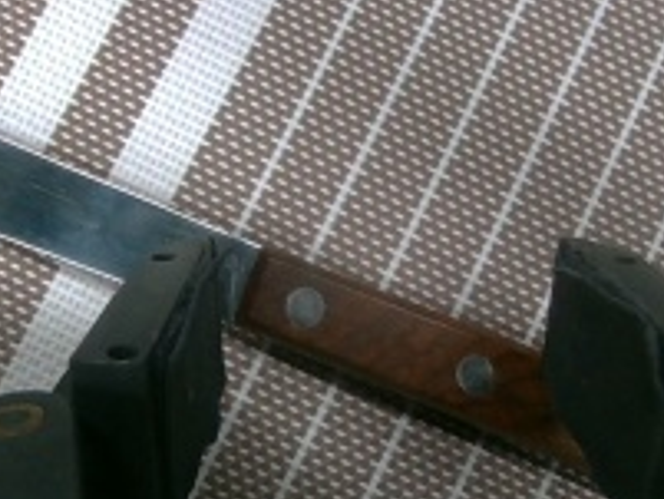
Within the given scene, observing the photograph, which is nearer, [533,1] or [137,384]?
[137,384]

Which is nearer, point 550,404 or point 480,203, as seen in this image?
point 550,404

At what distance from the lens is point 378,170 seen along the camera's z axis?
0.395ft

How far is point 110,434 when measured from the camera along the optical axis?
68 mm

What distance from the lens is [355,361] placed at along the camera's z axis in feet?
0.36

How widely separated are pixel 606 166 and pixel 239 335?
68 mm

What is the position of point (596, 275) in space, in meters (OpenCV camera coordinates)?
(0.031, 0.003, 0.086)

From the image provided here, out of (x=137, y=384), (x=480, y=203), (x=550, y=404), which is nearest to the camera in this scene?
(x=137, y=384)

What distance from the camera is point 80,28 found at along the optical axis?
0.12m

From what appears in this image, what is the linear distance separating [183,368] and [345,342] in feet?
0.12

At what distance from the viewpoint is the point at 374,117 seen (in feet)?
0.40

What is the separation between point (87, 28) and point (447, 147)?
0.06m

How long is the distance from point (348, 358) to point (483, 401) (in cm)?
2.1

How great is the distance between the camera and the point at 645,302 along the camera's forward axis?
0.08 metres

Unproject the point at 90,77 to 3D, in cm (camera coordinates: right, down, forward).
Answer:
(-4.0, -2.8, 12.0)

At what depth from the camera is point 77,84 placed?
12.0 centimetres

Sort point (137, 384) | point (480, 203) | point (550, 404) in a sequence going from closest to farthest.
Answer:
point (137, 384)
point (550, 404)
point (480, 203)

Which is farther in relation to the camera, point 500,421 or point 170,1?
point 170,1

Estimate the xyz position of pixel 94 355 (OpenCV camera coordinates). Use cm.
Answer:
(-2.3, 1.0, 6.8)

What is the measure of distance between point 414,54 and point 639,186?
0.144ft

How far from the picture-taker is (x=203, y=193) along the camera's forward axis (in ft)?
0.39

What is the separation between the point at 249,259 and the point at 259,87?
31 millimetres

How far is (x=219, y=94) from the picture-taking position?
12.1cm
